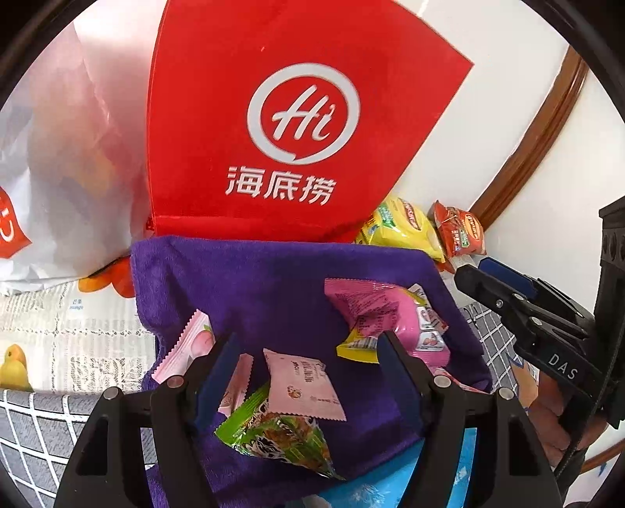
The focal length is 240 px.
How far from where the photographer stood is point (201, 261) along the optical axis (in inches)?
7.67

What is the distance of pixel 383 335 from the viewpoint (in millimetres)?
109

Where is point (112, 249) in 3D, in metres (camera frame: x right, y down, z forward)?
(-0.186, -0.021, 0.171)

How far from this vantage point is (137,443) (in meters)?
0.05

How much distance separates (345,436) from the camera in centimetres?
16.3

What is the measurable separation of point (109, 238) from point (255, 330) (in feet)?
0.53

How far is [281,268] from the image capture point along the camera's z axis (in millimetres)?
233

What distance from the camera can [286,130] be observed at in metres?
0.16

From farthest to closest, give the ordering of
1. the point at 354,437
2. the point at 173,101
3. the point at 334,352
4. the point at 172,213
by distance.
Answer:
the point at 334,352
the point at 172,213
the point at 354,437
the point at 173,101

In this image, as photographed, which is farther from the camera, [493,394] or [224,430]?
[224,430]

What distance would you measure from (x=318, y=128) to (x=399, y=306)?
0.16 meters

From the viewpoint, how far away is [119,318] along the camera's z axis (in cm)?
16.0

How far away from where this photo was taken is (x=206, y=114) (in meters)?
0.13

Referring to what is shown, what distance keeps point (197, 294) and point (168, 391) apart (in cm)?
13.7

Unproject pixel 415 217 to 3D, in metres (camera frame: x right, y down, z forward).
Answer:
(0.179, -0.091, 0.367)

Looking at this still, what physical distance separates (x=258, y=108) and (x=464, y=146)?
427 mm

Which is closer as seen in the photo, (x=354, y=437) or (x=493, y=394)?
(x=493, y=394)
